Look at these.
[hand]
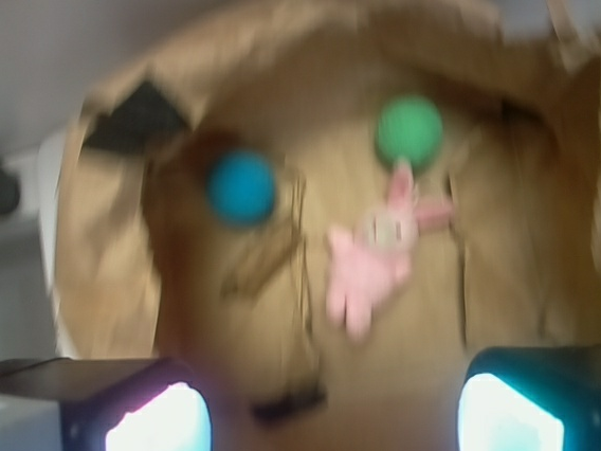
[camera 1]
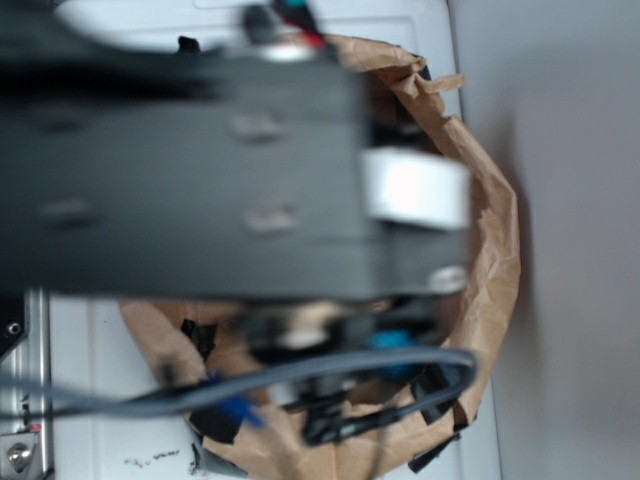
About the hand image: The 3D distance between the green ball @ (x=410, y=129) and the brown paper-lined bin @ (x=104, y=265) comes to 16.6 centimetres.
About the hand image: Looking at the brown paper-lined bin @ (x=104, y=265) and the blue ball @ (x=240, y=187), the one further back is the blue ball.
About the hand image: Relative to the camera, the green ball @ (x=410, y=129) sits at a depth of 19.5 centimetres.
